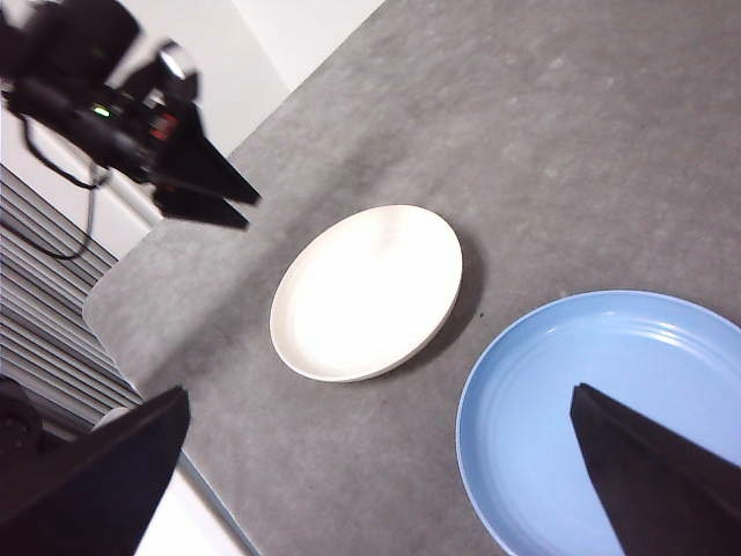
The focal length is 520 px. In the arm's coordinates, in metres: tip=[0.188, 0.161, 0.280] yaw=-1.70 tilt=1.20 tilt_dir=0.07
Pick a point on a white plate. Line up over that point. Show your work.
White plate: pixel (369, 293)
Spot straight below the gripper: below the picture
Error right in the picture: about -0.126 m
Error up in the picture: about 0.276 m
Picture right, in the arm's axes = (cos(yaw), sin(yaw)) = (cos(-1.70), sin(-1.70)) = (-0.129, -0.992)
Picture up, in the arm's axes = (-sin(yaw), cos(yaw)) = (0.992, -0.129)
Move = error right * picture right + error up * picture up = -0.126 * (-0.129, -0.992) + 0.276 * (0.992, -0.129) = (0.290, 0.089) m
Target = tip + move = (0.188, 0.161) + (0.290, 0.089) = (0.478, 0.250) m
Length of the move = sqrt(0.290^2 + 0.089^2) = 0.303 m
Lined up already (within 0.02 m)? 0.303 >= 0.02, so no
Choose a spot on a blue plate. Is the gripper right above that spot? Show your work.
Blue plate: pixel (542, 400)
Spot straight below the gripper: below the picture
Error right in the picture: about 0.006 m
Error up in the picture: about 0.132 m
Picture right, in the arm's axes = (cos(yaw), sin(yaw)) = (cos(-1.70), sin(-1.70)) = (-0.129, -0.992)
Picture up, in the arm's axes = (-sin(yaw), cos(yaw)) = (0.992, -0.129)
Move = error right * picture right + error up * picture up = 0.006 * (-0.129, -0.992) + 0.132 * (0.992, -0.129) = (0.130, -0.023) m
Target = tip + move = (0.188, 0.161) + (0.130, -0.023) = (0.318, 0.138) m
Length of the move = sqrt(0.130^2 + (-0.023)^2) = 0.132 m
Lined up (within 0.02 m)? 0.132 >= 0.02, so no
